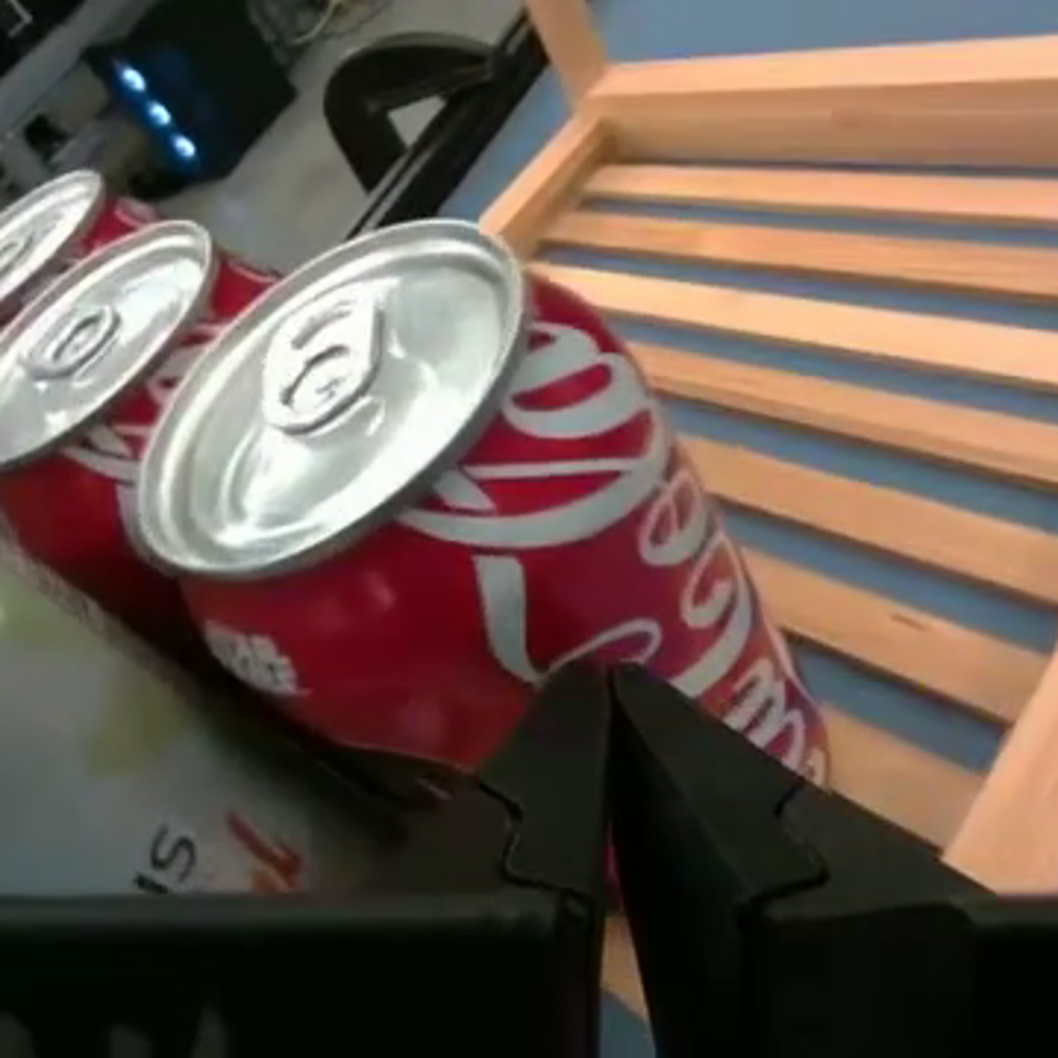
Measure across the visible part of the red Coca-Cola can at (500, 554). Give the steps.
Real span ≈ 6.0 cm
Edge pixels: (259, 690), (680, 454)
Span in pixels = √((680 - 259)² + (690 - 454)²) = 483 px
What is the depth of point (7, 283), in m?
0.19
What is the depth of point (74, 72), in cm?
236.7
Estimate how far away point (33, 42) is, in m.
2.21
